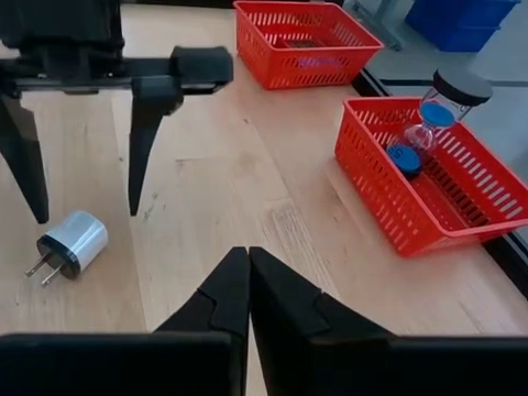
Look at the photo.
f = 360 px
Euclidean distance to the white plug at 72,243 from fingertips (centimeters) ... 15
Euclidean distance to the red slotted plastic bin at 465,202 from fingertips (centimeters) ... 31
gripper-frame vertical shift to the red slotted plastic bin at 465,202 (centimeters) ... 6 down
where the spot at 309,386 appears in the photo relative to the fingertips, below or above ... below
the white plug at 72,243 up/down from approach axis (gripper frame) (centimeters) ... 5 down
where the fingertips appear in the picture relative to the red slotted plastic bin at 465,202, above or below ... below
